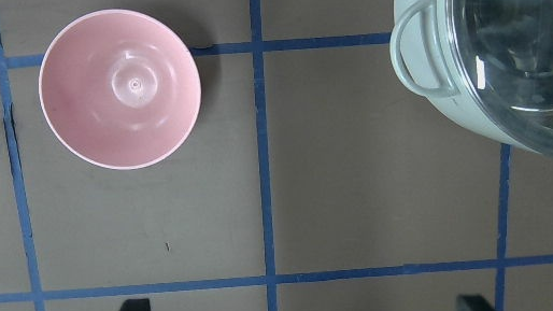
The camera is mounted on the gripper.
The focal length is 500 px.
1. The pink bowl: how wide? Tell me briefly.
Roughly 13.4cm.
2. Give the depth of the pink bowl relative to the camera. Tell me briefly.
Approximately 46.0cm.
